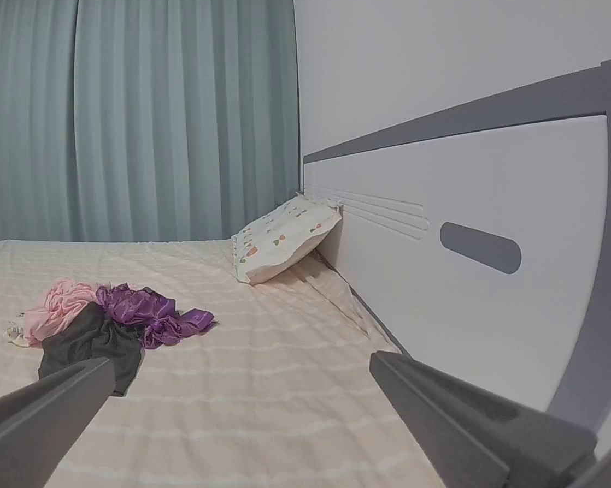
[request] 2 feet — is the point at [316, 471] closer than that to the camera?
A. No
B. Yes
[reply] B.
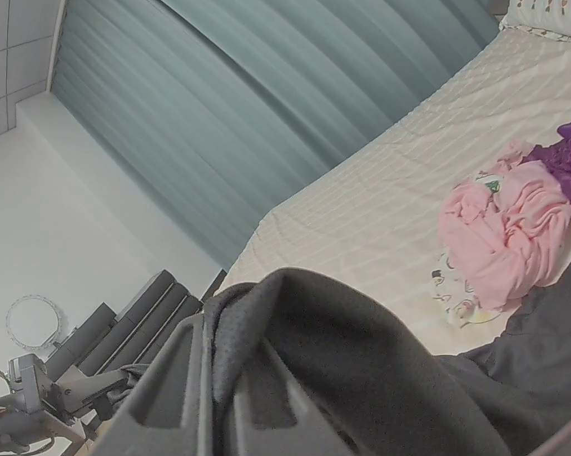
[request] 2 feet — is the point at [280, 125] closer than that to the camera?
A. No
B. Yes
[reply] A.
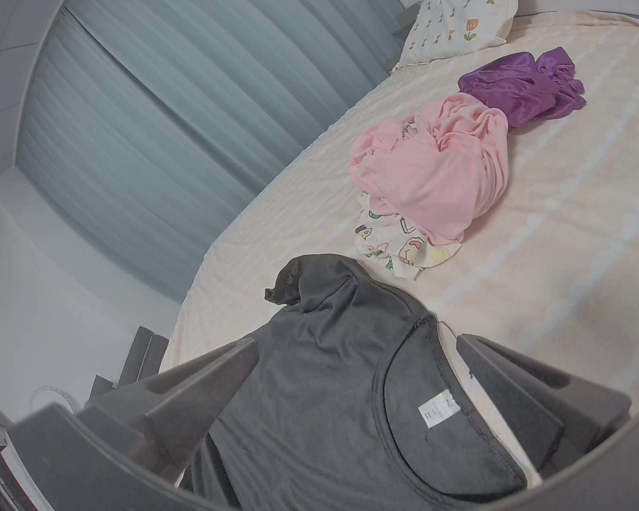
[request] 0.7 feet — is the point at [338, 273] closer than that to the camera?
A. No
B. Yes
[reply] A.
